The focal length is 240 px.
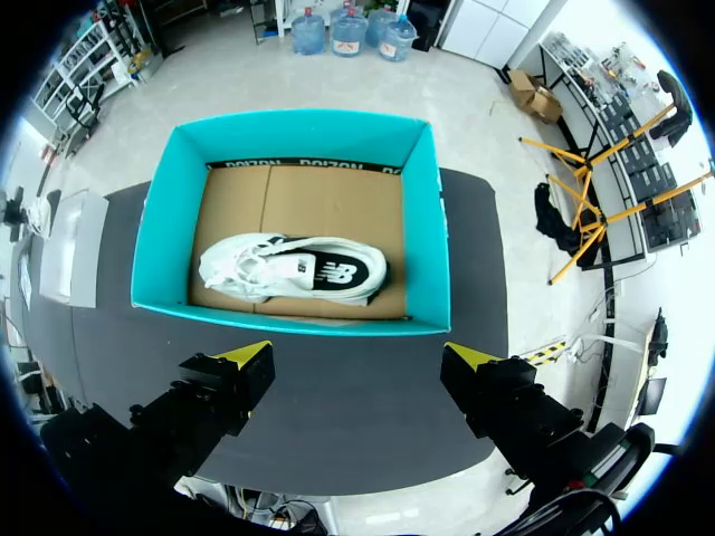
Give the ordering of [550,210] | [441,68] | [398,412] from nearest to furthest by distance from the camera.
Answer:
[398,412]
[550,210]
[441,68]

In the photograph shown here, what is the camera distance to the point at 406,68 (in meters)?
1.511

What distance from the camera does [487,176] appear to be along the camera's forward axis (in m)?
1.393

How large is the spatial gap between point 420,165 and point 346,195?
144 millimetres

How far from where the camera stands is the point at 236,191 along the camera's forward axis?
0.388 meters

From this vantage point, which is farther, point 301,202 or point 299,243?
point 301,202

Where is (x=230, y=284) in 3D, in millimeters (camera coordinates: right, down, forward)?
(-180, 29, 295)

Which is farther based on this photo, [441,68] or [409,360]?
[441,68]

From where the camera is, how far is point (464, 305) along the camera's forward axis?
0.409 meters

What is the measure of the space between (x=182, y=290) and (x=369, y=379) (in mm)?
363

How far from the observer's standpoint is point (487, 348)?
40.2 cm

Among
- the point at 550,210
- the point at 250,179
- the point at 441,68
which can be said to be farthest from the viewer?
the point at 441,68

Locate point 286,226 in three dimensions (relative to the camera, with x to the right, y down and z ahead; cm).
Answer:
(-12.6, -6.4, 39.0)

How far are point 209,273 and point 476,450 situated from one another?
25.35 inches

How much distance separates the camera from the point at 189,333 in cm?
34.2

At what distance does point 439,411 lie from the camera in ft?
1.217

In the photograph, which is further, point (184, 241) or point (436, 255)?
point (184, 241)

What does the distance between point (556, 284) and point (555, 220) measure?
0.504m

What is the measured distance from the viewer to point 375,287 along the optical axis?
12.23 inches

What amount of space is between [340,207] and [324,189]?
1.78 inches

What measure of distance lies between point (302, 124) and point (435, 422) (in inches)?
22.27

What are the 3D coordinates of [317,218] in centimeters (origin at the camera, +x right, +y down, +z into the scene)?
(-7.2, -7.8, 39.9)

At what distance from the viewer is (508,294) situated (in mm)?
1264
